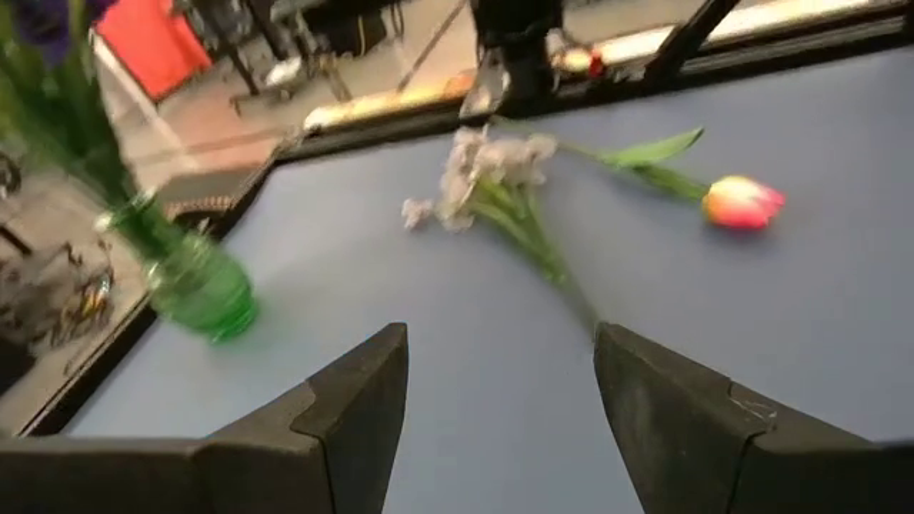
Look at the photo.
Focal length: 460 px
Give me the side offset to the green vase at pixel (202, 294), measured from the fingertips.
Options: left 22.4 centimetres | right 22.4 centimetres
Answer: left 22.4 centimetres
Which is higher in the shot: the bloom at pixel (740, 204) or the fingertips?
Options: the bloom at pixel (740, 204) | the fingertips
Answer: the bloom at pixel (740, 204)
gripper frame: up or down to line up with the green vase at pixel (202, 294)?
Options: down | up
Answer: down
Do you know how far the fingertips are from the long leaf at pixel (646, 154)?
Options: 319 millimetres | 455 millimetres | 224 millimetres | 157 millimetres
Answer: 319 millimetres
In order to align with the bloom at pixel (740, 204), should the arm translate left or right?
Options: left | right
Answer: right
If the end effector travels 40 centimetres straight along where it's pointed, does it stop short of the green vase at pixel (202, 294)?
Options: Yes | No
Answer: No
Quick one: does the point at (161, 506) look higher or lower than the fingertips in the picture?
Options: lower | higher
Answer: lower
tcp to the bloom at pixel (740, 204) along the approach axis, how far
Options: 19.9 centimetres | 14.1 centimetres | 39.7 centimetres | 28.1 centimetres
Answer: 19.9 centimetres
